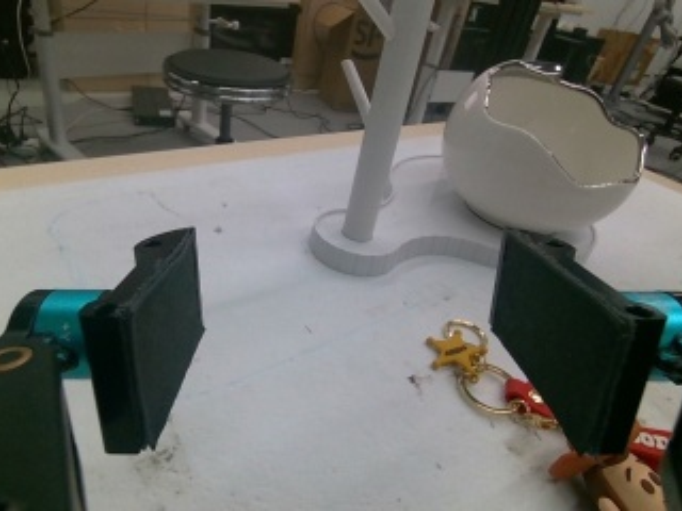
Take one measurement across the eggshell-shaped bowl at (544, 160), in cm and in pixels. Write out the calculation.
Real span: about 12.6 cm
Opposite edges: (452, 115), (628, 197)
Span in the image = sqrt((628 - 452)^2 + (197 - 115)^2) = 194 px
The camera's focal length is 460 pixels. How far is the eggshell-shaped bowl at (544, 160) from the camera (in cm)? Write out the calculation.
Depth = focal length * real span / span in the image = 460 * 12.6 / 194 = 29.9 cm
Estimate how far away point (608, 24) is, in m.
3.480
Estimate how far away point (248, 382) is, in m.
0.207
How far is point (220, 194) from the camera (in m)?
0.344
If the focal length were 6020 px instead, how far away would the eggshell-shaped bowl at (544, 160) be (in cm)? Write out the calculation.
Depth = focal length * real span / span in the image = 6020 * 12.6 / 194 = 391.0 cm
